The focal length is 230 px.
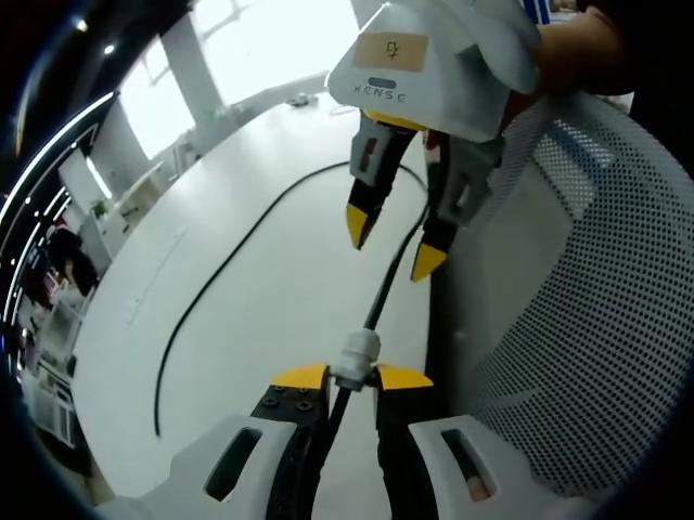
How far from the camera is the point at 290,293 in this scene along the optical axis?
0.285 meters

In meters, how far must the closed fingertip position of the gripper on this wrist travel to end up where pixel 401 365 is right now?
0.103

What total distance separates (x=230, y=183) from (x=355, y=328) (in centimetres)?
59.0

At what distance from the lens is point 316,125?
759 millimetres

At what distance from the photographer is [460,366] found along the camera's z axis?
0.614 feet

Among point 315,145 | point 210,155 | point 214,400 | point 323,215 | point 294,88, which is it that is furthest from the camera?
point 294,88

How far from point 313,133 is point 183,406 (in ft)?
2.618

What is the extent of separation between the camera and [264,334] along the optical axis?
0.254 m

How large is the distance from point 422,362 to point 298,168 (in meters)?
0.495

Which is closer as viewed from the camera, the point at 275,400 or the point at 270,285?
the point at 275,400

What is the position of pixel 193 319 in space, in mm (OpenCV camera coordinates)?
(-247, 88, 292)

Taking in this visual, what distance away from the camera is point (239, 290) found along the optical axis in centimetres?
30.7

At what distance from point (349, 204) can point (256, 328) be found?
193 mm

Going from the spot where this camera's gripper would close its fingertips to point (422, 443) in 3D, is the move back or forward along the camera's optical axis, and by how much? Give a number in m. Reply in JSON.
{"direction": "back", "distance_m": 0.067}

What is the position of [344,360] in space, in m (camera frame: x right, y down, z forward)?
(-0.003, 0.047, 0.105)

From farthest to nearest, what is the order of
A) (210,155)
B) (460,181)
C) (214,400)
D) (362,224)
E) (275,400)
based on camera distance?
(210,155)
(214,400)
(362,224)
(460,181)
(275,400)

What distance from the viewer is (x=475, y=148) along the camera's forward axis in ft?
0.316

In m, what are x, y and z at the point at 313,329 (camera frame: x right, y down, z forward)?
(-0.041, 0.074, 0.245)

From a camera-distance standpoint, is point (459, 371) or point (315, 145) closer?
point (459, 371)

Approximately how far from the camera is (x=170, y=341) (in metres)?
0.272

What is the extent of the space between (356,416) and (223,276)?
288mm

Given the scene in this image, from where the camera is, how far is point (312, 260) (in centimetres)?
31.1

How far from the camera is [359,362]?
4.07 inches

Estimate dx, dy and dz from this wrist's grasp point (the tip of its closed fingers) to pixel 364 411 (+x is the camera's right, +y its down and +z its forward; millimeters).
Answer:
(9, 78, 64)

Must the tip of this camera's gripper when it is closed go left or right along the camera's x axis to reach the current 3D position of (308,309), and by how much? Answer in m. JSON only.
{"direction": "left", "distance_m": 0.053}

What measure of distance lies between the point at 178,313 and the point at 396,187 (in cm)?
43.8

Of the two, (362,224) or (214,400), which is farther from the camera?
(214,400)
